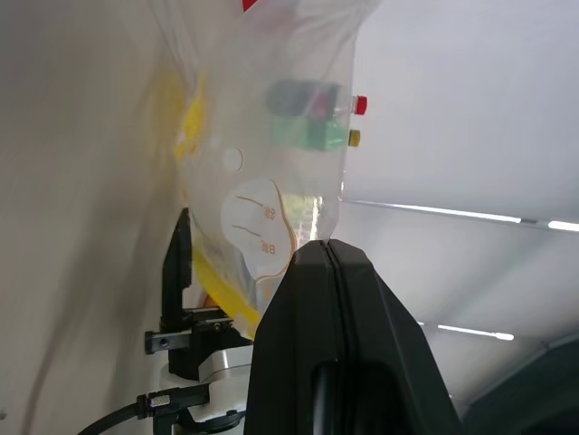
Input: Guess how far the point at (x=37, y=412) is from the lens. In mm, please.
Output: 153 mm
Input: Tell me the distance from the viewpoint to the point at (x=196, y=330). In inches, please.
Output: 8.6 in
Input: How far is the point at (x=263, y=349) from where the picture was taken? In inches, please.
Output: 2.5 in
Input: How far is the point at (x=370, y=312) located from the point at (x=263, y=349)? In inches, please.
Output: 0.8 in
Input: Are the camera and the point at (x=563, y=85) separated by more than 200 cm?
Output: no
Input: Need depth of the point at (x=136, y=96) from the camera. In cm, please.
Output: 20.2 cm
